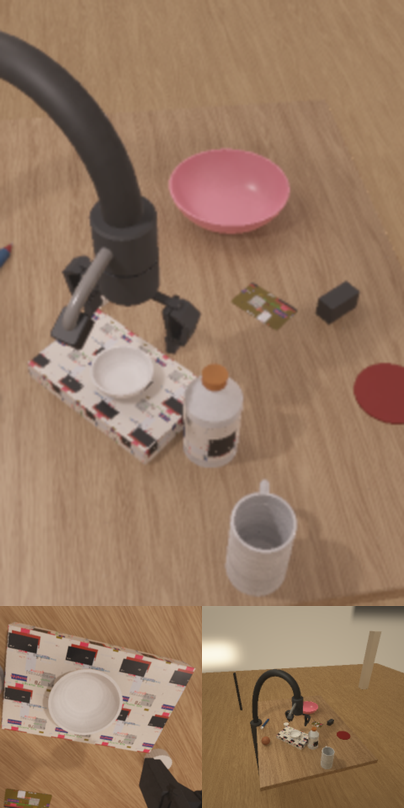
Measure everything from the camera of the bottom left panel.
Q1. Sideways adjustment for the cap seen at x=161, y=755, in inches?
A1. Right: 5.5 in

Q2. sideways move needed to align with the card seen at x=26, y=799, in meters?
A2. Left: 0.085 m

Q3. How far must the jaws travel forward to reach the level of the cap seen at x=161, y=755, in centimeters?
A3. 14.1 cm

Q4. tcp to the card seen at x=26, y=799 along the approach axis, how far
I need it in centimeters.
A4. 16.1 cm

